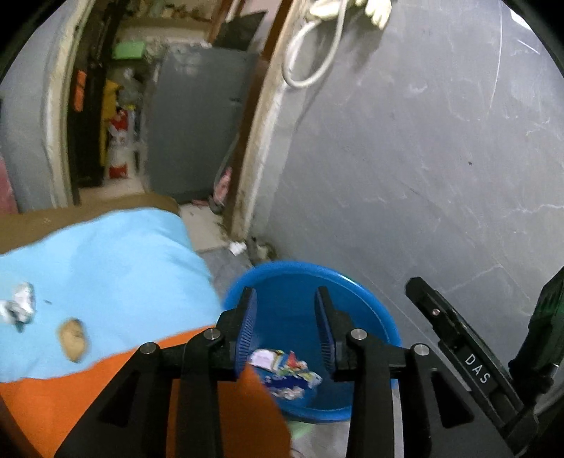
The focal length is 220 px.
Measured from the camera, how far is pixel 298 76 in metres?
0.61

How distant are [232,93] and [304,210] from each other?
68.5 centimetres

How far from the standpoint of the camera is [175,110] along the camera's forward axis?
0.76 meters

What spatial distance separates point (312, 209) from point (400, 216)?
0.33 m

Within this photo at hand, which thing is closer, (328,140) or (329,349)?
(329,349)

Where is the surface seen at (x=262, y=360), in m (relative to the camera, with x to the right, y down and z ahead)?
(-0.047, 0.280, 0.436)

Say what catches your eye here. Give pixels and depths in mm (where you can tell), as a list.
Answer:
- orange sheet (65,402)
- grey wall (423,159): 426 mm

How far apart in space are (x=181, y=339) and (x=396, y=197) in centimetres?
56.5

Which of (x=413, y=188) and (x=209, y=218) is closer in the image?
(x=413, y=188)

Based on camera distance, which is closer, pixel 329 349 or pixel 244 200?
pixel 329 349

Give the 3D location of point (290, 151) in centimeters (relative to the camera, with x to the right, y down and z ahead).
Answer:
(3.0, -33.3, 79.4)

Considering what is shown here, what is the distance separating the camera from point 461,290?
1.283 ft

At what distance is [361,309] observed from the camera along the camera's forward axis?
1.150 feet

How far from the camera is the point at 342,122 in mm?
588

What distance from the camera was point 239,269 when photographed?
0.88m

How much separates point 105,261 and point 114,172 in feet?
4.77

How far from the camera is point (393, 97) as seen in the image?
0.44 meters

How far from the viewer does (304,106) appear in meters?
0.69
